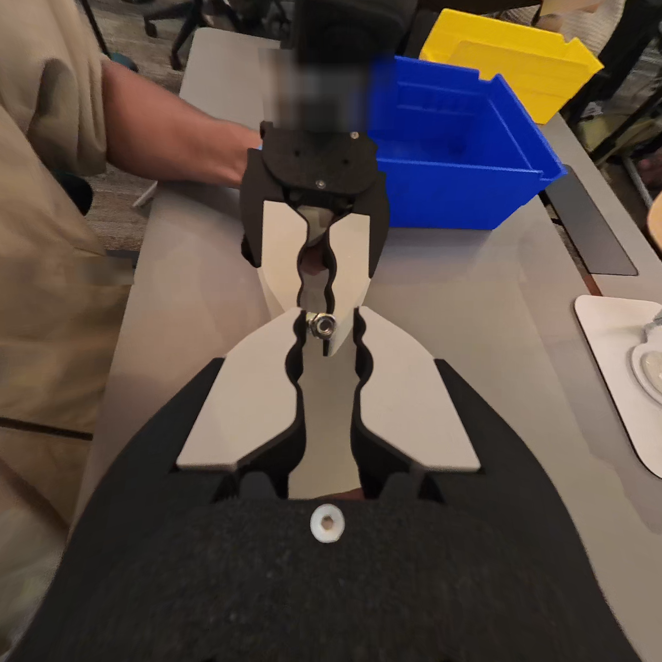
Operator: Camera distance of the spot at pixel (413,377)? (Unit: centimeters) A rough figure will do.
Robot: I'd estimate 9 cm.
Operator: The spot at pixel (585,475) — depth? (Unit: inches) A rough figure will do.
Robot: Around 11 in.
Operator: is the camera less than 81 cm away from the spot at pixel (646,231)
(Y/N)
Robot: N.
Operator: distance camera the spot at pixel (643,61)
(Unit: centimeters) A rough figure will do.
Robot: Maybe 276 cm.
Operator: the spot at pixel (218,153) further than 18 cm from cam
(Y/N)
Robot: Y.
